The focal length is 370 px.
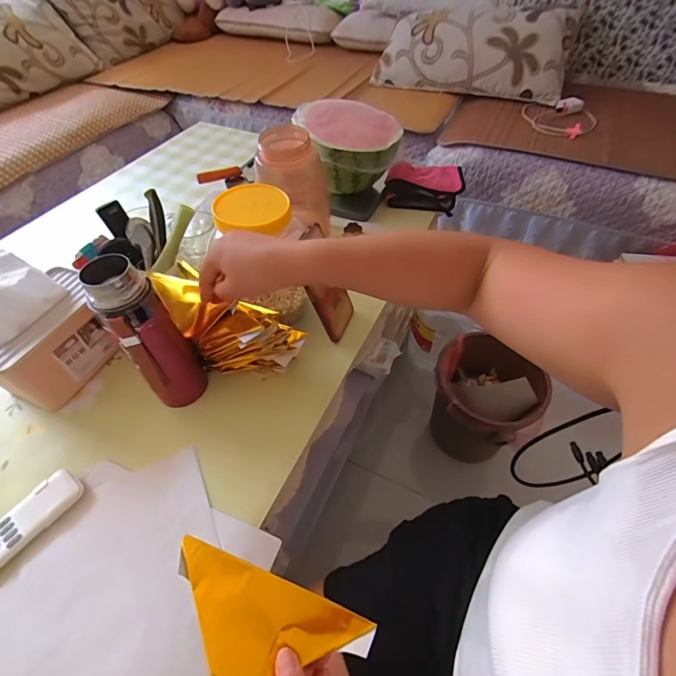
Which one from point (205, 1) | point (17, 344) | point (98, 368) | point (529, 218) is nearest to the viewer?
point (17, 344)

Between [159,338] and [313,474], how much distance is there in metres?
0.501

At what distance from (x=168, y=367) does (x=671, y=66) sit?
1.895 metres

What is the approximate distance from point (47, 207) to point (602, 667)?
1.537 meters

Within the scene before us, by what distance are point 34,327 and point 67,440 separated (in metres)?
0.150

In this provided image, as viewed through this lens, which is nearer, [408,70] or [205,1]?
[408,70]

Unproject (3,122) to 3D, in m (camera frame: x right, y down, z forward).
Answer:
(-1.155, -0.750, 1.272)

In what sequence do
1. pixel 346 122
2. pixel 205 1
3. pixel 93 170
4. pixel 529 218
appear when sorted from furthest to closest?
pixel 205 1 > pixel 93 170 > pixel 529 218 > pixel 346 122

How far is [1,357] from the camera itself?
1.442 feet

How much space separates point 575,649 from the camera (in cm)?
24.3

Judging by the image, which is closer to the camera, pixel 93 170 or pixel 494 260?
pixel 494 260

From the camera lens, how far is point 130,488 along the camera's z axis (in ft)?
1.440

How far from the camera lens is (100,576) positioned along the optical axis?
0.384m

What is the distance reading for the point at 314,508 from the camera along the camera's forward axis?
0.803 m

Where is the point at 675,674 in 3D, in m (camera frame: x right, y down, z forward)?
(0.171, 0.170, 0.194)

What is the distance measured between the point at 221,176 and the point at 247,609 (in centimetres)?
79.7

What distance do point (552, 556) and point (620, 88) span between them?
171.3 centimetres

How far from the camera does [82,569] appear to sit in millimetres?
385

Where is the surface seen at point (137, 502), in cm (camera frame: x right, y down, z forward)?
(-22.7, 18.5, 43.0)

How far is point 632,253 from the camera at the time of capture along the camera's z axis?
0.990 meters

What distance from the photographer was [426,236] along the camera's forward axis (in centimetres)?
37.2

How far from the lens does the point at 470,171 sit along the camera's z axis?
42.26 inches

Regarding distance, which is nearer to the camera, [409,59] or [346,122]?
[346,122]
